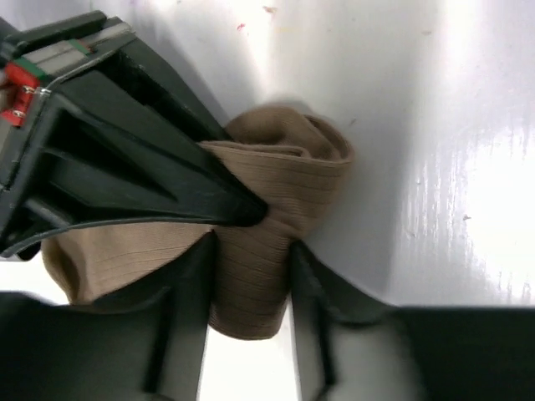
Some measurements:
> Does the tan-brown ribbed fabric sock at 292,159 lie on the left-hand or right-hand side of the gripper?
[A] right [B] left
A
